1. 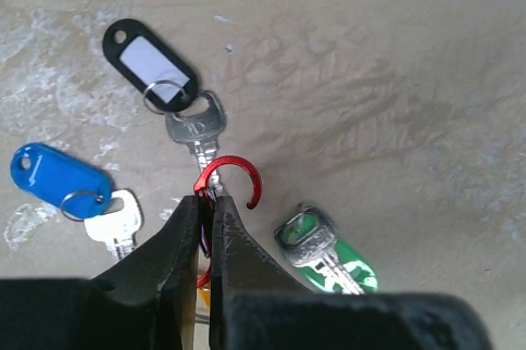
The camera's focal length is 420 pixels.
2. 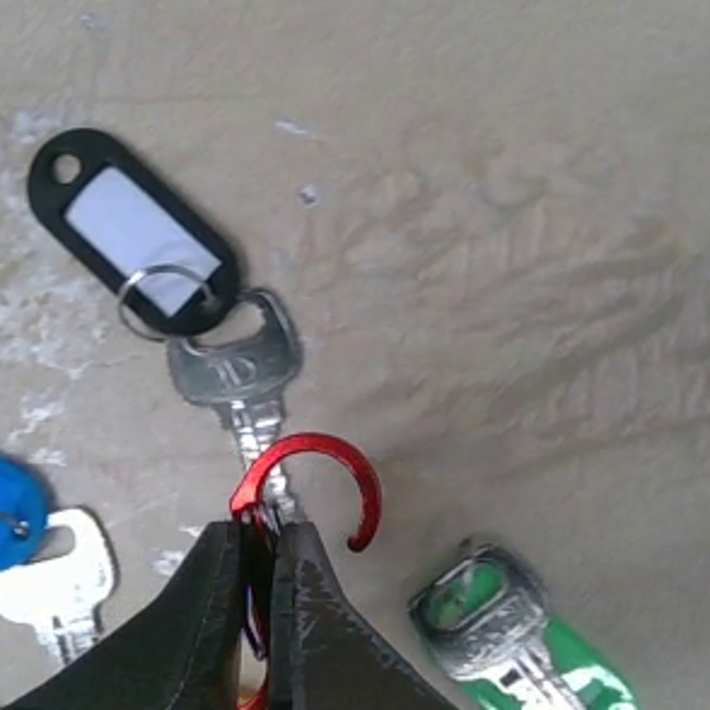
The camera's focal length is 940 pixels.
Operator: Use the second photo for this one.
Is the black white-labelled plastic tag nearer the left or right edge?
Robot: Left
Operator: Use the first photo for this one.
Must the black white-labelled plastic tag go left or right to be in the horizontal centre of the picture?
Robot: Right
